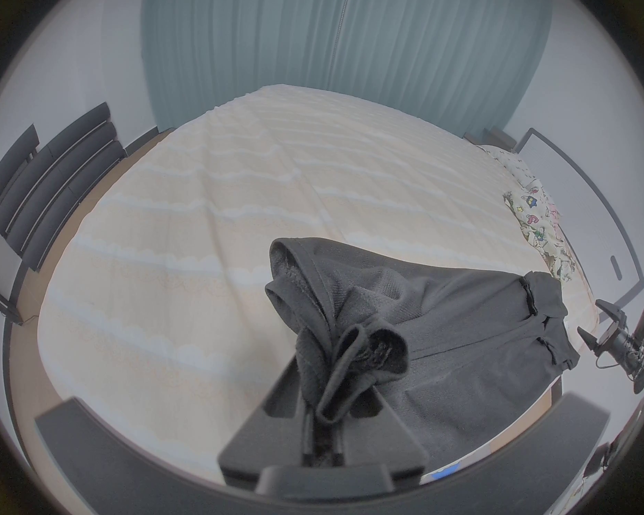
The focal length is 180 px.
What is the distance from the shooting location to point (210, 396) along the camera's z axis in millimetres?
95

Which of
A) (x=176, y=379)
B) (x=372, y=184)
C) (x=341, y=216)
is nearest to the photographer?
(x=176, y=379)

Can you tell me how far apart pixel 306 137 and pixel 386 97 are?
132.5 centimetres

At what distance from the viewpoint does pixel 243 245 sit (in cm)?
17.0

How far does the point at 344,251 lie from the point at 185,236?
0.550 ft

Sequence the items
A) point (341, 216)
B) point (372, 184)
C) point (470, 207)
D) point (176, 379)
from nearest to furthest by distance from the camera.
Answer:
point (176, 379)
point (341, 216)
point (372, 184)
point (470, 207)

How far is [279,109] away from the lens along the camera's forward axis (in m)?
0.444

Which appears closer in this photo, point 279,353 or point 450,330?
point 279,353

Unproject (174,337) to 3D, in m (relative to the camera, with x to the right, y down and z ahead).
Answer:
(-0.117, 0.064, 0.110)

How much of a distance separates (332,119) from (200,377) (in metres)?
0.608

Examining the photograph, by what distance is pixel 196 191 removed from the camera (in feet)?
0.661

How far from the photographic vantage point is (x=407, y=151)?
15.62 inches

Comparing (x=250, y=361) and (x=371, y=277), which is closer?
(x=250, y=361)

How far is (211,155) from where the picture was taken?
0.254 meters

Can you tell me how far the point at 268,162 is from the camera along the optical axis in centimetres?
26.1

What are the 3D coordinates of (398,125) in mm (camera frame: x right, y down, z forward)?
(309, -532, 586)

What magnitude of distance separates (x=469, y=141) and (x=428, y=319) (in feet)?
6.471

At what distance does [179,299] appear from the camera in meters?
0.128

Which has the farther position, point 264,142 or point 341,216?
point 264,142

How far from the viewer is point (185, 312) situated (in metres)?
0.123

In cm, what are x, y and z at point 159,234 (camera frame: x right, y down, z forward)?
(-18.2, -2.6, 15.7)

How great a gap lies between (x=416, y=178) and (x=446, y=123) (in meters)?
1.583

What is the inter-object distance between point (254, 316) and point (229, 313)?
0.068 feet
